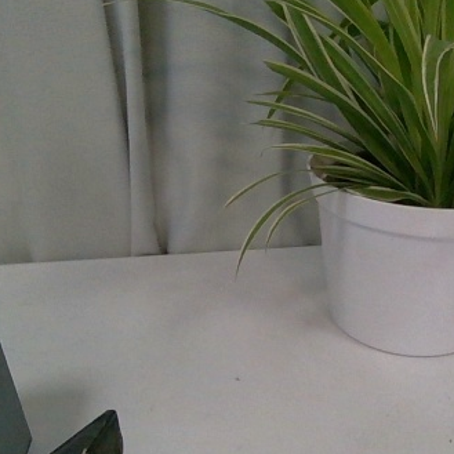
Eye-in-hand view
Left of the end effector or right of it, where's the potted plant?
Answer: Right.
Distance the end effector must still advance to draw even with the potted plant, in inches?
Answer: 10.4 inches.
